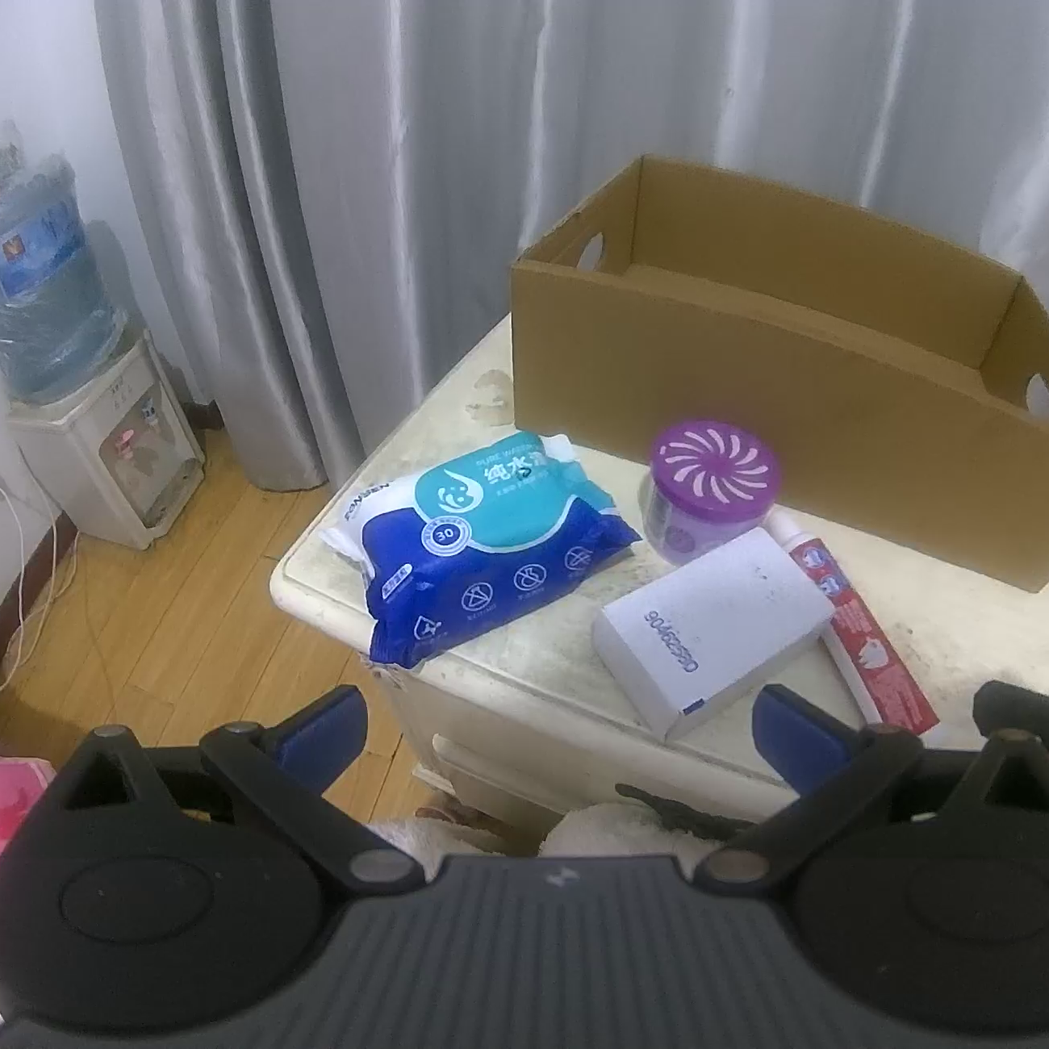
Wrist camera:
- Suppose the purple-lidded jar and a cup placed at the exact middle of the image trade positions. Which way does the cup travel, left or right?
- right
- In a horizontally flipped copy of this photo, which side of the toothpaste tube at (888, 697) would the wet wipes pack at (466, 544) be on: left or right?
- right
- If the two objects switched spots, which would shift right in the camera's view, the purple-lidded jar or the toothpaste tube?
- the purple-lidded jar
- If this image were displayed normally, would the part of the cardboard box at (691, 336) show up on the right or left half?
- right
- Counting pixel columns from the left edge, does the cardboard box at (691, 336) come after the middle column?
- yes
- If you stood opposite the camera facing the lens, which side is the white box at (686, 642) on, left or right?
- left
